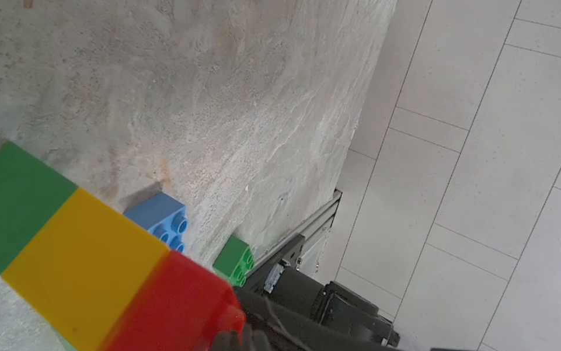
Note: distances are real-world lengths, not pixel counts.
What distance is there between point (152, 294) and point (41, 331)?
114 mm

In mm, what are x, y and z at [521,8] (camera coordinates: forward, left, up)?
(602, -358, 238)

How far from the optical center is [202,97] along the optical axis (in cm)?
22.5

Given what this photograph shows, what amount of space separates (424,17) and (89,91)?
2.062 ft

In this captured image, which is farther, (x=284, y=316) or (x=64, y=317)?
(x=284, y=316)

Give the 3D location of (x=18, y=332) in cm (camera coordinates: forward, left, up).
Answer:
(16.9, 11.5, -6.3)

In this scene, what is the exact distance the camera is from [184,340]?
0.339 feet

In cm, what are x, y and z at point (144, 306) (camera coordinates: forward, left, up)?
(10.6, 3.7, -3.2)

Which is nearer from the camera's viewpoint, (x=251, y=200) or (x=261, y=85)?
(x=261, y=85)

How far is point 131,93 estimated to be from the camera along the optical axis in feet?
0.566

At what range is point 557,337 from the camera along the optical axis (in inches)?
27.56

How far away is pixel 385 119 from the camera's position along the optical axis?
2.336 ft

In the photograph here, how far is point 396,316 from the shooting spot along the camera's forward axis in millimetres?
791

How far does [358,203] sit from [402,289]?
0.164 meters

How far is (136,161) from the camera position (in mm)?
195

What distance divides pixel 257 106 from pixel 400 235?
0.530 metres

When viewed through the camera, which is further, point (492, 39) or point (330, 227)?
point (330, 227)

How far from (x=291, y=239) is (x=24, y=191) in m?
0.436

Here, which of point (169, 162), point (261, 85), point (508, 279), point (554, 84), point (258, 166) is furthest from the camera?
point (508, 279)

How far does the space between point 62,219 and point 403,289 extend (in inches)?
29.15

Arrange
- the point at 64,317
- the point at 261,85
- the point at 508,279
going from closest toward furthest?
1. the point at 64,317
2. the point at 261,85
3. the point at 508,279

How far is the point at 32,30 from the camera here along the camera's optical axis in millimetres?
118

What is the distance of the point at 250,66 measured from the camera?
26.4 centimetres
